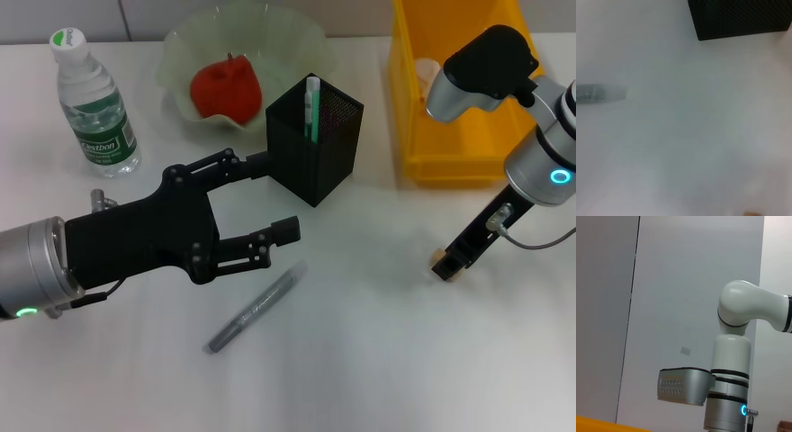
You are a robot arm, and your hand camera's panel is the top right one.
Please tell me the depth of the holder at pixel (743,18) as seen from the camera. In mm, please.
About 195 mm.
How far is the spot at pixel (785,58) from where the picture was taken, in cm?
About 21.4 cm.
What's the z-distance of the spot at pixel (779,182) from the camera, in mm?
About 197 mm.
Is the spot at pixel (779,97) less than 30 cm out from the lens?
Yes.
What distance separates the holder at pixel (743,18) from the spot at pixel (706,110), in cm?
About 7.3 cm.
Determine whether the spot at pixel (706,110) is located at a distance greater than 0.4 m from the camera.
No.
